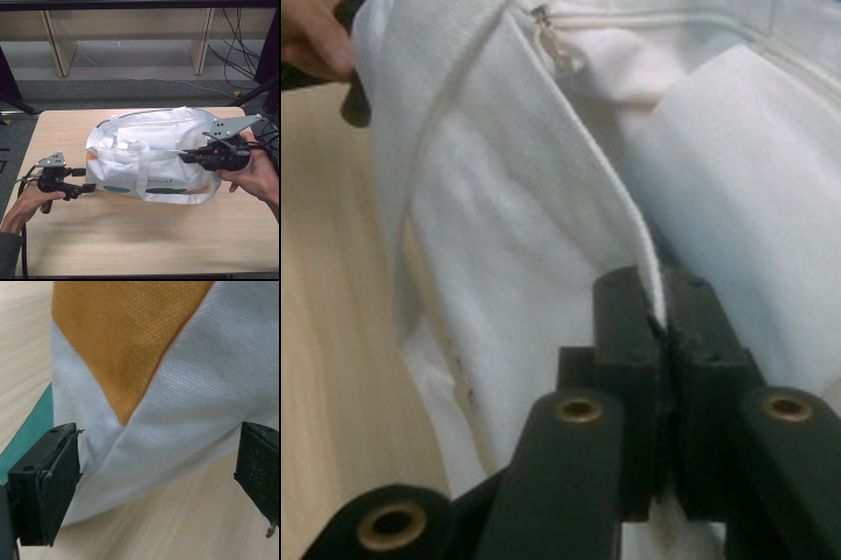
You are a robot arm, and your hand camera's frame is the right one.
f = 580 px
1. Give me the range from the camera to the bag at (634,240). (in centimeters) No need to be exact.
Roughly 12 cm.
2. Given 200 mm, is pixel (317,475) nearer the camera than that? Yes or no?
No
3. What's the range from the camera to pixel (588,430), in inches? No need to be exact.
It's 3 in away.
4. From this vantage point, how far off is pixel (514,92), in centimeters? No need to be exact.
I'd estimate 15 cm.
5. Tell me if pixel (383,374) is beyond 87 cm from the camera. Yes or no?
No
